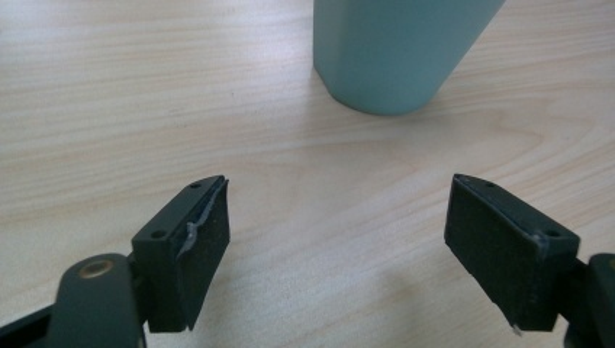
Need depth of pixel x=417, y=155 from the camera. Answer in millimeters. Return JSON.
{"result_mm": 151}

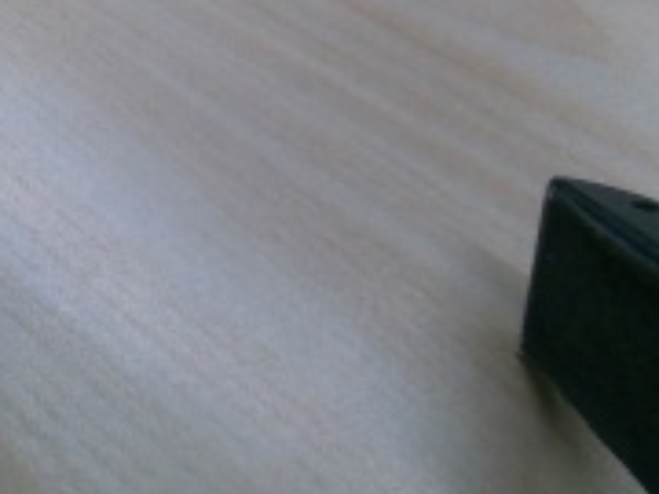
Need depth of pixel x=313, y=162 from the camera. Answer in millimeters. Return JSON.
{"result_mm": 118}

